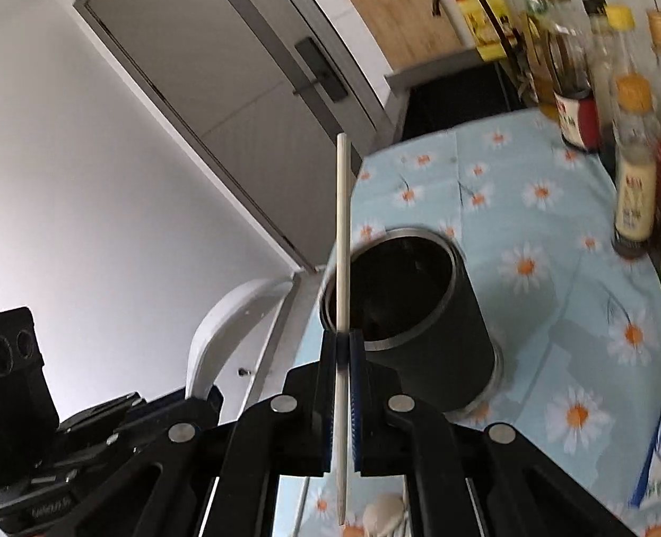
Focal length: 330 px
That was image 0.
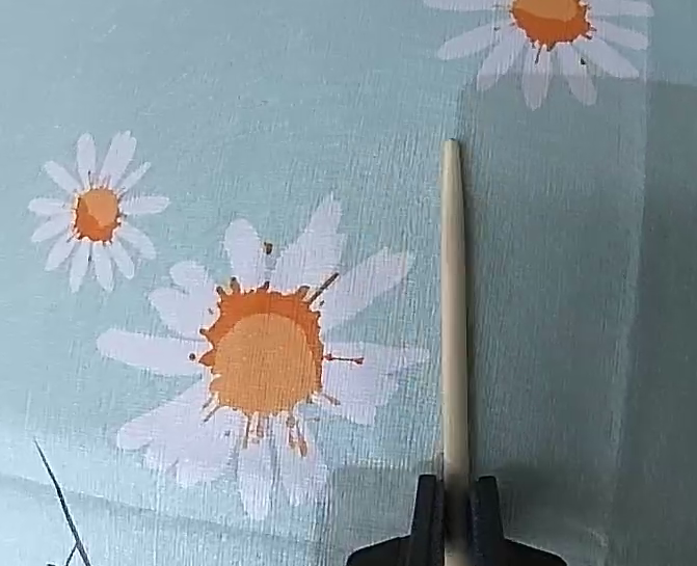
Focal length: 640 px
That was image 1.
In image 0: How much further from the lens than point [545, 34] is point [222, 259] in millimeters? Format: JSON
{"estimate_mm": 1349}
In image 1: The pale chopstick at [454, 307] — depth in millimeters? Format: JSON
{"estimate_mm": 130}
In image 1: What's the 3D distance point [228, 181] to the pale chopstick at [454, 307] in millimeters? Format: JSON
{"estimate_mm": 57}
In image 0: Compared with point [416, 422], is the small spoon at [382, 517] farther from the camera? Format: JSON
{"estimate": true}
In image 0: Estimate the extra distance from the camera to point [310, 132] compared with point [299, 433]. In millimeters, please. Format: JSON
{"estimate_mm": 1192}
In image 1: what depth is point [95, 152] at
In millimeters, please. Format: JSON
{"estimate_mm": 145}
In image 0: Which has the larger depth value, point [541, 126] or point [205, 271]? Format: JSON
{"estimate": "point [205, 271]"}
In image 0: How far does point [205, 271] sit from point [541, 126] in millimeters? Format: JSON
{"estimate_mm": 1490}
